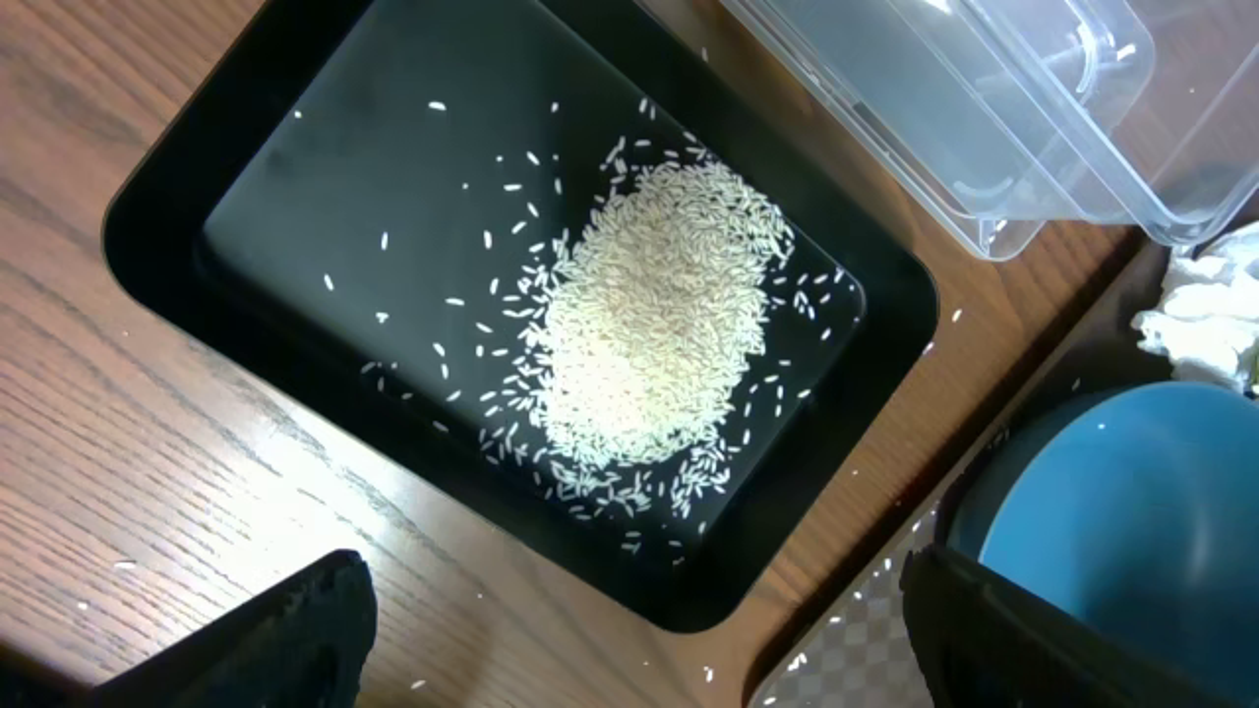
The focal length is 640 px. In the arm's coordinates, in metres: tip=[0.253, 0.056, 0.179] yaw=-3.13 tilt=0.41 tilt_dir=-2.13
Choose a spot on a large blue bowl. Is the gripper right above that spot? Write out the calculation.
Large blue bowl: pixel (1122, 522)
Going straight down, the gripper lands at: (532, 385)
Error right in the picture ≈ 0.320 m
Error up in the picture ≈ -0.085 m
Picture right, in the arm's axes = (cos(yaw), sin(yaw)) = (cos(-3.13), sin(-3.13)) = (-1.000, -0.012)
Picture up, in the arm's axes = (-sin(yaw), cos(yaw)) = (0.012, -1.000)
Move = error right × picture right + error up × picture up = 0.320 × (-1.000, -0.012) + (-0.085) × (0.012, -1.000) = (-0.321, 0.081) m
Goal = tip + move = (0.253, 0.056) + (-0.321, 0.081) = (-0.068, 0.137) m
Length of the move = √((-0.321)² + 0.081²) = 0.331 m
Lined up (within 0.02 m)? 0.331 ≥ 0.02, so no
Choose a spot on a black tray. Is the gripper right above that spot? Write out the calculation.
Black tray: pixel (260, 203)
Going straight down, the gripper lands at: (532, 385)
Error right in the picture ≈ -0.103 m
Error up in the picture ≈ 0.073 m
Picture right, in the arm's axes = (cos(yaw), sin(yaw)) = (cos(-3.13), sin(-3.13)) = (-1.000, -0.012)
Picture up, in the arm's axes = (-sin(yaw), cos(yaw)) = (0.012, -1.000)
Move = error right × picture right + error up × picture up = -0.103 × (-1.000, -0.012) + 0.073 × (0.012, -1.000) = (0.104, -0.072) m
Goal = tip + move = (0.253, 0.056) + (0.104, -0.072) = (0.357, -0.016) m
Length of the move = √(0.104² + (-0.072)²) = 0.126 m
Lined up (within 0.02 m)? 0.126 ≥ 0.02, so no
